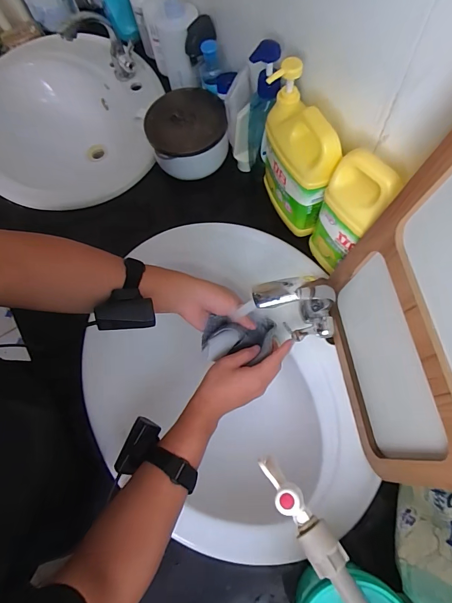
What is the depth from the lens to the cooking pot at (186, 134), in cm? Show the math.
Opposite edges: (187, 87), (187, 181)
Actual size parallel to the image plane ~ 18.6 cm
Size in pixels = 181 - 87 = 94 px
Focal length ~ 350 px
Distance = focal length * actual size / size in pixels = 350 * 18.6 / 94 = 69.3 cm
